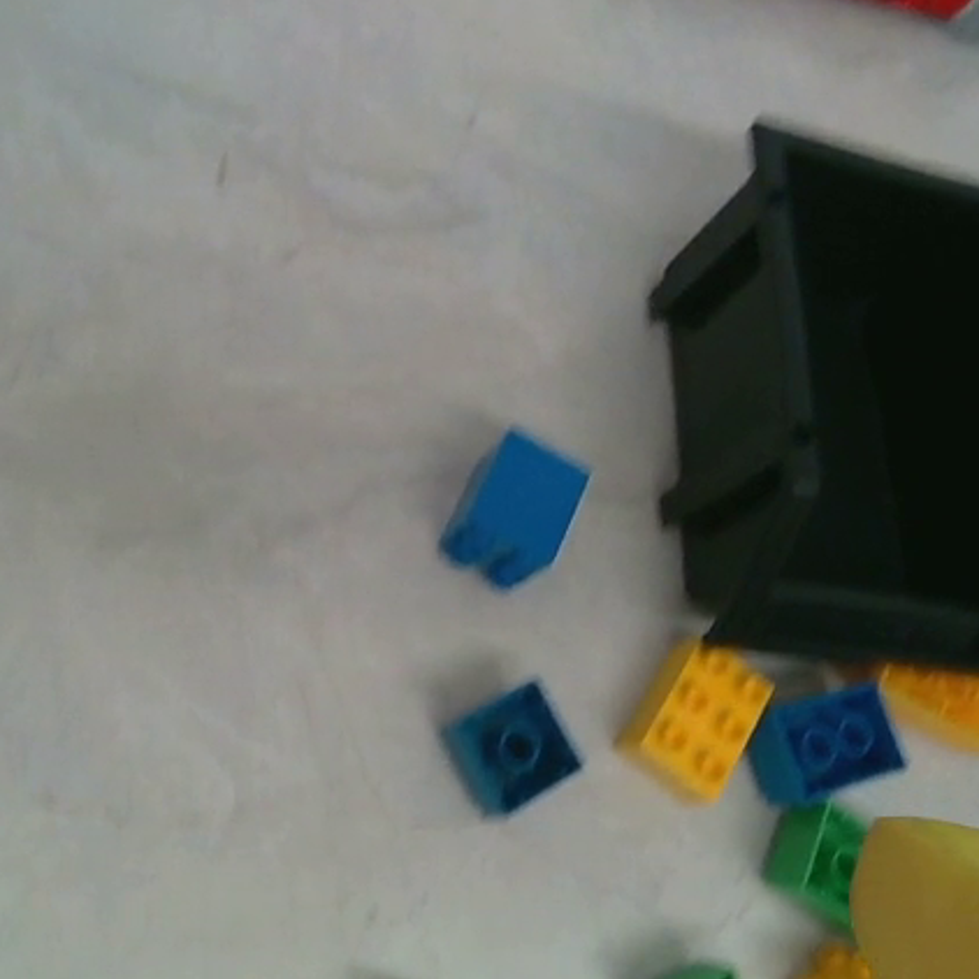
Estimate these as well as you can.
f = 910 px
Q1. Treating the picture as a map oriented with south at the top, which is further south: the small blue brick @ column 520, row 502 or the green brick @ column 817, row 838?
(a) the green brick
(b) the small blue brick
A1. b

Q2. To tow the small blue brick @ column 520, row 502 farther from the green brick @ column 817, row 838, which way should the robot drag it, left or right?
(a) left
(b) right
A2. a

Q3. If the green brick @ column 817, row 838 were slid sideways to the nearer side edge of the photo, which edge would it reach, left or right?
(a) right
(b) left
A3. a

